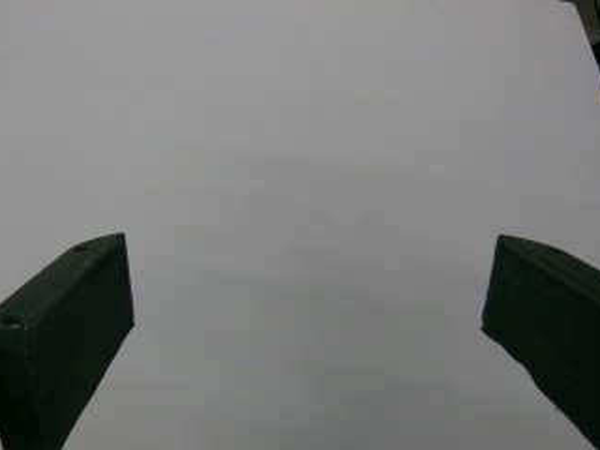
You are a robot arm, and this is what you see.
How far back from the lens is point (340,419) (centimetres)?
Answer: Roughly 13.8 centimetres from the viewpoint.
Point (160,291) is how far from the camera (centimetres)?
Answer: Point (160,291) sits about 16.0 centimetres away.
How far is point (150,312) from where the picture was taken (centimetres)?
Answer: Somewhere near 15.5 centimetres.
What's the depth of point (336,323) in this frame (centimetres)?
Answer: Roughly 15.8 centimetres.
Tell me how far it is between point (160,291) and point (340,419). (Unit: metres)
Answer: Roughly 0.082 metres.
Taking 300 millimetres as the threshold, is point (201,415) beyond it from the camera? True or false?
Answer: False.
